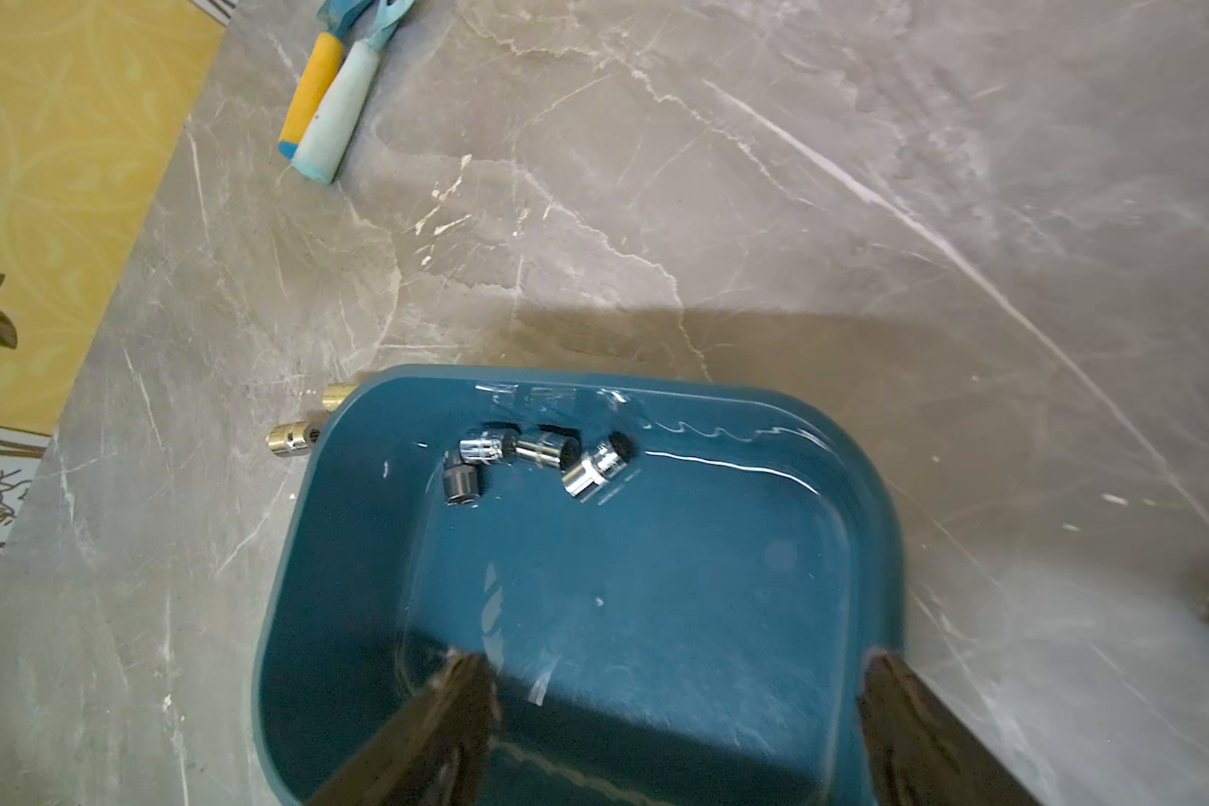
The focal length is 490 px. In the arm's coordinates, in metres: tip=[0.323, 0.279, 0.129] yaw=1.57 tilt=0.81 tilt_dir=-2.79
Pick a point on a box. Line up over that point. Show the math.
Box: at (666, 589)
Where the gripper would land: (761, 616)
Gap right in the picture ≈ -0.041 m
Gap up in the picture ≈ 0.009 m
Picture right, in the arm's axes = (cos(yaw), sin(yaw)) = (cos(1.57), sin(1.57)) = (0.001, 1.000)
Picture up, in the arm's axes = (-sin(yaw), cos(yaw)) = (-1.000, 0.001)
Move = gap right · picture right + gap up · picture up = -0.041 · (0.001, 1.000) + 0.009 · (-1.000, 0.001) = (-0.009, -0.041) m
Target = tip + move = (0.323, 0.279) + (-0.009, -0.041) = (0.314, 0.238) m
Distance to move = √((-0.009)² + (-0.041)²) = 0.042 m
Already lined up (within 0.02 m)? 0.042 ≥ 0.02, so no
